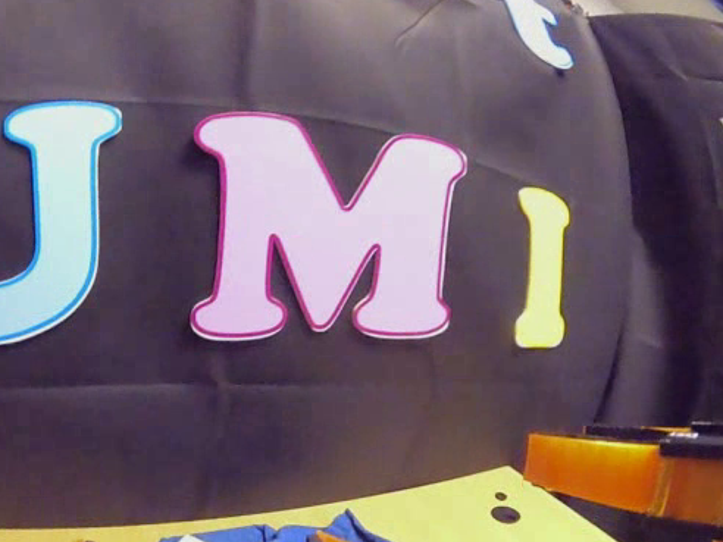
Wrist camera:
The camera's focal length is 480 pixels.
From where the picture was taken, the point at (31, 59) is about 8 inches away.
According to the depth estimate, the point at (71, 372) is 10 inches from the camera.
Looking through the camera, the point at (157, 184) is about 11 inches away.
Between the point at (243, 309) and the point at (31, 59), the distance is 9 inches.
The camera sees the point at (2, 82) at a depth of 8 inches.
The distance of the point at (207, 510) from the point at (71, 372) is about 7 inches.
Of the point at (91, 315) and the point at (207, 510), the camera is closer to the point at (91, 315).
